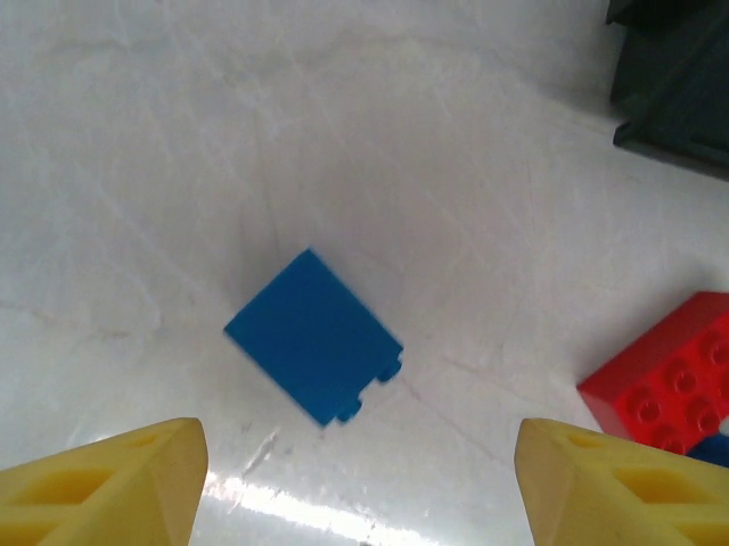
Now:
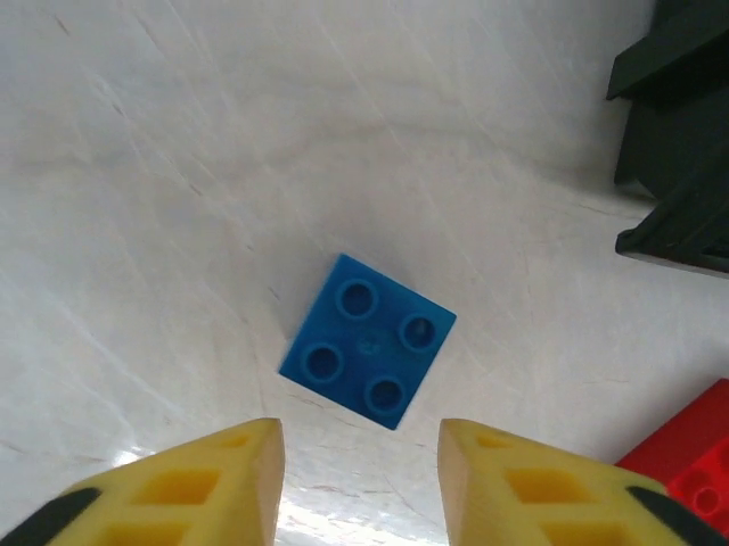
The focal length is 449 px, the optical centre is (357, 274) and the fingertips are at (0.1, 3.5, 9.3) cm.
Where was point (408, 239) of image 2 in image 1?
[424, 143]
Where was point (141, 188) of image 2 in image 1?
[177, 76]
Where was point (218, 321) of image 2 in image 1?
[244, 207]
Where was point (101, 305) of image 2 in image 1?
[133, 184]
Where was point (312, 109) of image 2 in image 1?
[340, 15]
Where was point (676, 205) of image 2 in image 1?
[667, 91]
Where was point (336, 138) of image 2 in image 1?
[361, 44]
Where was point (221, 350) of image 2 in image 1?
[246, 236]
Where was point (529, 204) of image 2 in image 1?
[533, 118]
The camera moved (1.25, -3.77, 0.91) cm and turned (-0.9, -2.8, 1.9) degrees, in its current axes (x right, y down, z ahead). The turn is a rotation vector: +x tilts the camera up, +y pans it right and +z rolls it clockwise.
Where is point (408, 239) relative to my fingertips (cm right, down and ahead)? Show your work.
In image 1: (424, 143)
Lens distortion: small
With the camera's turn undone = (424, 143) rotated by (0.9, 2.8, -1.9) degrees = (442, 132)
Parallax in y = 132 − 239 = -107 px
Pixels from centre = 132 − 274 = -142 px
Depth = (focal length × move down − pixels from centre × move ahead) ÷ parallax = (449 × (-3.77) − (-142) × 0.91) ÷ (-107) = (-1692.73 − (-129.22)) ÷ (-107) = -1563.51 ÷ (-107) = 14.6 cm
Right of the camera = (x − centre x) × depth ÷ focal length = (408 − 357) × 14.6 ÷ 449 = 1.7 cm
Down from the camera = (y − centre y) × depth ÷ focal length = (239 − 274) × 14.6 ÷ 449 = -1.1 cm
From the fingertips = (right, down, depth) − fingertips = (1.7, -1.1, 14.6) − (0.1, 3.5, 9.3) = (1.6, -4.6, 5.3) cm
If I closed now, would that point be between the fingertips? no
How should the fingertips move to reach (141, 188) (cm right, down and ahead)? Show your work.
In image 1: (177, 76)
Lens distortion: small
With the camera's turn undone = (177, 76) rotated by (0.9, 2.8, -1.9) degrees = (194, 77)
Parallax in y = 77 − 188 = -111 px
Pixels from centre = 77 − 274 = -197 px
Depth = (focal length × move down − pixels from centre × move ahead) ÷ parallax = (449 × (-3.77) − (-197) × 0.91) ÷ (-111) = (-1692.73 − (-179.27)) ÷ (-111) = -1513.46 ÷ (-111) = 13.6 cm
Right of the camera = (x − centre x) × depth ÷ focal length = (141 − 357) × 13.6 ÷ 449 = -6.5 cm
Down from the camera = (y − centre y) × depth ÷ focal length = (188 − 274) × 13.6 ÷ 449 = -2.6 cm
From the fingertips = (right, down, depth) − fingertips = (-6.5, -2.6, 13.6) − (0.1, 3.5, 9.3) = (-6.6, -6.1, 4.3) cm
If I closed now, would that point be between the fingertips? no
